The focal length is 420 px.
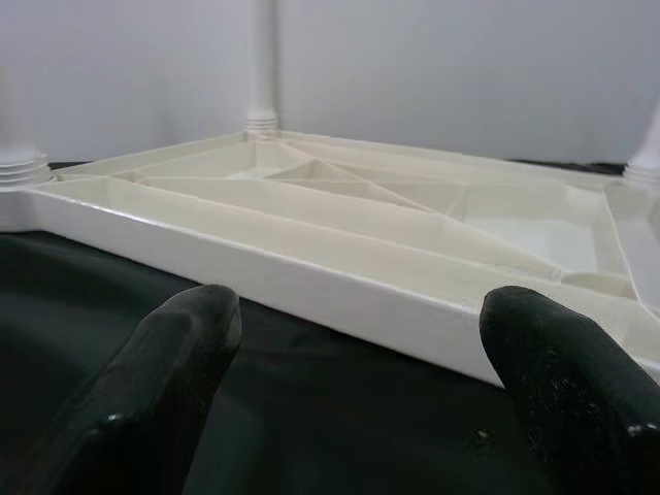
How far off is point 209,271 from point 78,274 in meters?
0.093

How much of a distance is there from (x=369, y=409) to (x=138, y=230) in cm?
20.4

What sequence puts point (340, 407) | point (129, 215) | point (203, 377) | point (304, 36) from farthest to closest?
point (304, 36) → point (129, 215) → point (340, 407) → point (203, 377)

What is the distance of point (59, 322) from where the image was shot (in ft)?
0.786

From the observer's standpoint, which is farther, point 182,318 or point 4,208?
point 4,208

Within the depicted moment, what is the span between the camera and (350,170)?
18.24 inches

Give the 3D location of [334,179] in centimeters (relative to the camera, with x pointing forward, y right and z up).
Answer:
(42.5, 0.2, 6.8)

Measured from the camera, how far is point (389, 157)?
520 millimetres

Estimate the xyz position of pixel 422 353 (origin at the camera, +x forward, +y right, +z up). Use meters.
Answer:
(0.227, 0.049, -0.058)

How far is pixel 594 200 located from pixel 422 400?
322mm

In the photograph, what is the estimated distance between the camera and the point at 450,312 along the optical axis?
8.40 inches

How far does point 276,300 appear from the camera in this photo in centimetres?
26.0

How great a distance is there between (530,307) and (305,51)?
1.945ft

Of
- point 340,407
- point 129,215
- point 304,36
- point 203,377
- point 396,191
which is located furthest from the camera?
point 304,36

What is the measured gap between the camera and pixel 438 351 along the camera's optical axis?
0.222 meters

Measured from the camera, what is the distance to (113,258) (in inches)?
12.22

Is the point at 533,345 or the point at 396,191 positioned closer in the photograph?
the point at 533,345

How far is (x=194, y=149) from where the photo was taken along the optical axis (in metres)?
0.519

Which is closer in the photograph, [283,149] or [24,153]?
[24,153]

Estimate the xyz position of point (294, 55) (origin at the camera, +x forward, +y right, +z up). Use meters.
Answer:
(0.594, -0.054, 0.273)

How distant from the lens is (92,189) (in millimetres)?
361

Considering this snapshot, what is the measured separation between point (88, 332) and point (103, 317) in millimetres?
16

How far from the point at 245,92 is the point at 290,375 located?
1.631ft
